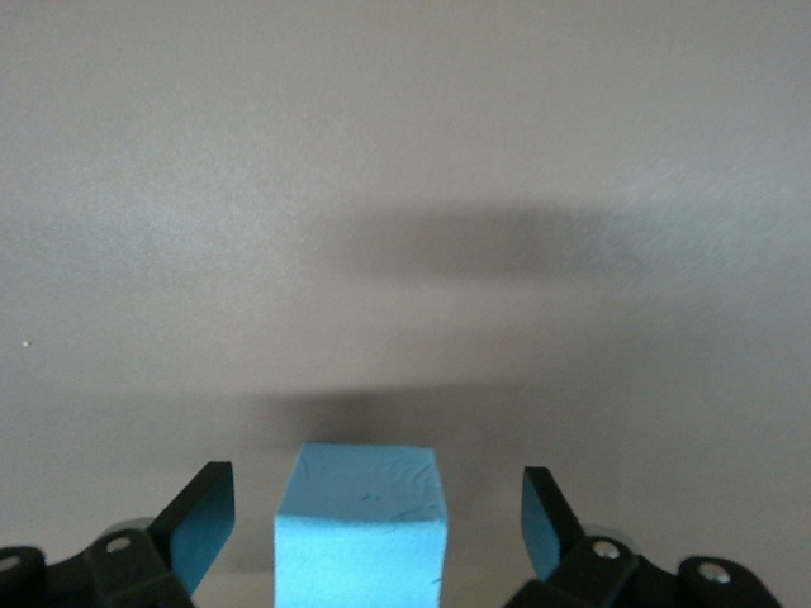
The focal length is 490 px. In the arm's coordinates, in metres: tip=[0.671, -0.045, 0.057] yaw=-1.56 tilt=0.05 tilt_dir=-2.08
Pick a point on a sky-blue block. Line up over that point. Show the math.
Sky-blue block: at (361, 516)
Spot straight below the gripper: (380, 435)
Gap right in the image: about -0.006 m
Gap up in the image: about -0.007 m
Image right, in the arm's axes = (cos(yaw), sin(yaw)) = (cos(-1.56), sin(-1.56)) = (0.011, -1.000)
Image up, in the arm's axes = (-sin(yaw), cos(yaw)) = (1.000, 0.011)
Move = gap right * image right + gap up * image up = -0.006 * (0.011, -1.000) + (-0.007) * (1.000, 0.011) = (-0.007, 0.006) m
Goal = tip + move = (0.671, -0.045) + (-0.007, 0.006) = (0.664, -0.039) m
Length of the move = sqrt((-0.007)^2 + 0.006^2) = 0.009 m
Lined up already (within 0.02 m)? 0.009 < 0.02, so yes
